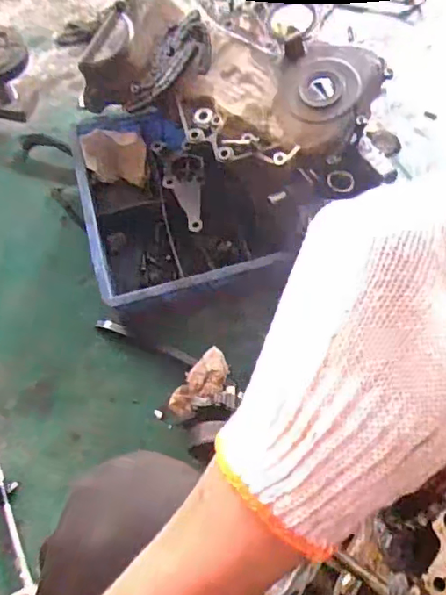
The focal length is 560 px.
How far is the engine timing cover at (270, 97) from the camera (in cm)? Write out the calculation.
Opposite edges: (177, 89), (370, 112)
Actual size ~ 27.4 cm
Size in pixels = sqrt((370 - 177)**2 + (112 - 89)**2) = 194 px
Distance = focal length * actual size / size in pixels = 560 * 27.4 / 194 = 79.1 cm
